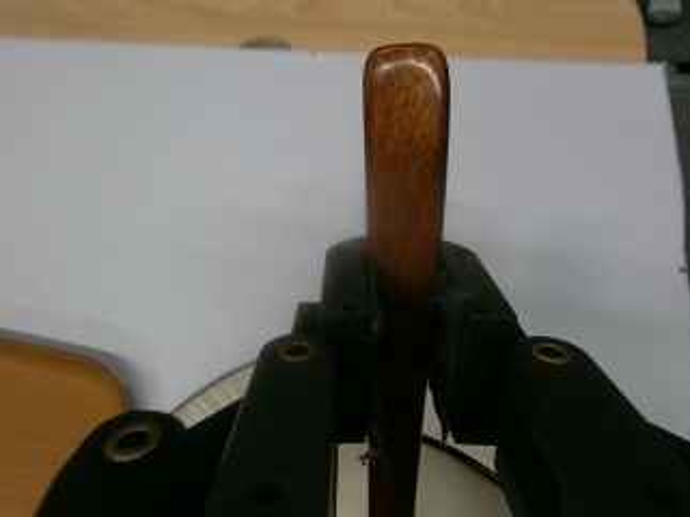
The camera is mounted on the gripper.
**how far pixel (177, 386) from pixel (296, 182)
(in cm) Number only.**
11.8

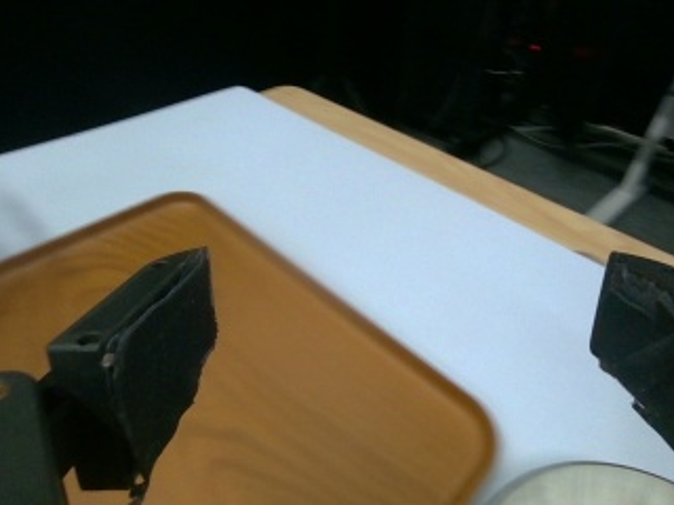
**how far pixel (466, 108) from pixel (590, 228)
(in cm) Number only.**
127.3

